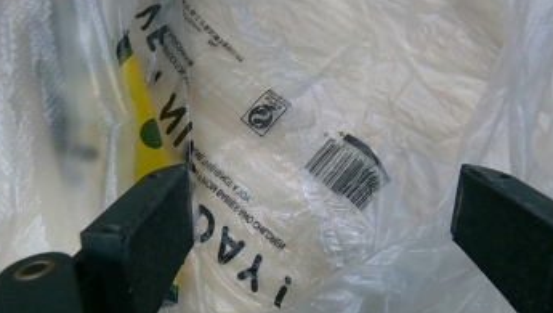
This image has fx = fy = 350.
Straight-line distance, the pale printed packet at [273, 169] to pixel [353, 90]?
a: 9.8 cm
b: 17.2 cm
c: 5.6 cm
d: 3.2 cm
c
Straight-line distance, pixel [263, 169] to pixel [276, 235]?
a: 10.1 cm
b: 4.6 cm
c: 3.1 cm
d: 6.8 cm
c
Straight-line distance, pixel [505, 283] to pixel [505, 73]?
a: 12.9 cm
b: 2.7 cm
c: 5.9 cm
a
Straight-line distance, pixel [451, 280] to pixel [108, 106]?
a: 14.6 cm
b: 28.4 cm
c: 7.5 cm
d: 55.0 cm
a
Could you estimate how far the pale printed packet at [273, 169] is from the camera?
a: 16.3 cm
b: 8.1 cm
a
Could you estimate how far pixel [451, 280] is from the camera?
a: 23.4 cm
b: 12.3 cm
b
